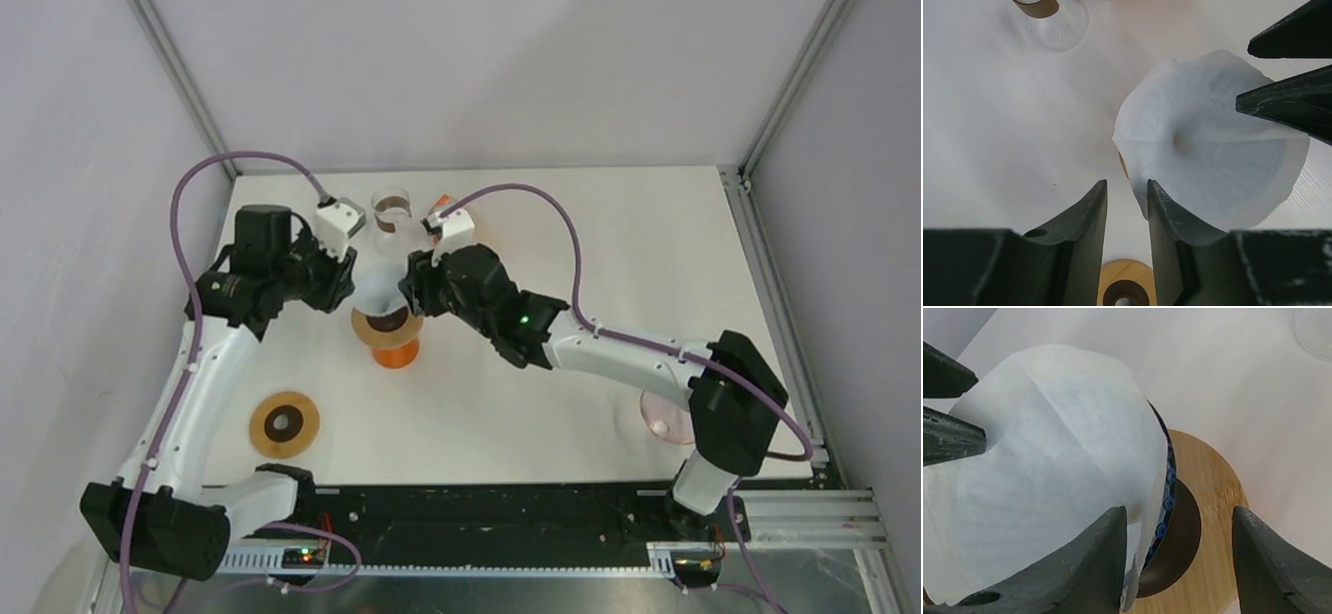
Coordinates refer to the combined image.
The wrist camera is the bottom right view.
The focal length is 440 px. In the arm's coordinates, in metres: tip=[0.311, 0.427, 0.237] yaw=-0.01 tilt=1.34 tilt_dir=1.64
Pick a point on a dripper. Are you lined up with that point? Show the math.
Dripper: pixel (1168, 490)
Going straight down, the gripper lands at: (1178, 517)
Error right in the image ≈ -0.002 m
Error up in the image ≈ 0.008 m
Image right, in the arm's axes = (cos(yaw), sin(yaw)) = (cos(-0.01), sin(-0.01)) = (1.000, -0.010)
Image up, in the arm's axes = (-sin(yaw), cos(yaw)) = (0.010, 1.000)
Move = error right × image right + error up × image up = -0.002 × (1.000, -0.010) + 0.008 × (0.010, 1.000) = (-0.002, 0.008) m
Target = tip + move = (0.311, 0.427) + (-0.002, 0.008) = (0.309, 0.435) m
Distance to move = √((-0.002)² + 0.008²) = 0.008 m
Lined up (within 0.02 m)? 0.008 < 0.02, so yes
